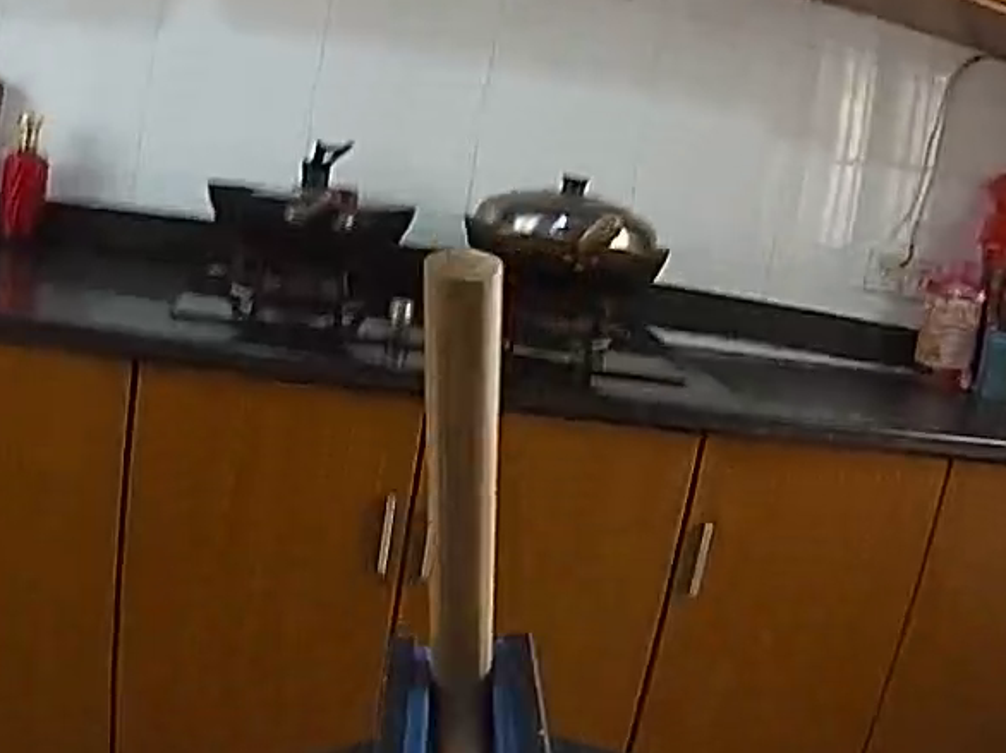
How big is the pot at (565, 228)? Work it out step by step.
Real span: about 27.0 cm
Edges: (469, 218), (654, 233)
Span in the image = sqrt((654 - 469)^2 + (233 - 218)^2) = 186 px
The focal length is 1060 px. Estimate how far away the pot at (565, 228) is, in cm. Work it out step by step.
Depth = focal length * real span / span in the image = 1060 * 27.0 / 186 = 153.9 cm
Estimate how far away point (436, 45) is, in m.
1.751
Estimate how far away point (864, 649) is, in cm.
148.6
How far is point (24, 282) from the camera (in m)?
1.404
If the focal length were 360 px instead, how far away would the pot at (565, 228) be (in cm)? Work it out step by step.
Depth = focal length * real span / span in the image = 360 * 27.0 / 186 = 52.3 cm
